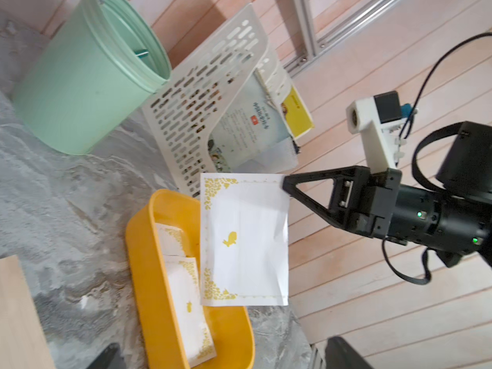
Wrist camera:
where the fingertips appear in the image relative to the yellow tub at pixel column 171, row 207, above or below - below
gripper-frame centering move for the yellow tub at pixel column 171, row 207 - 8.1 cm left, then 9.7 cm down
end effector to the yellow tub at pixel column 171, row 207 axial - 28.2 cm
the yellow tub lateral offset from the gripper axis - 8.1 cm left
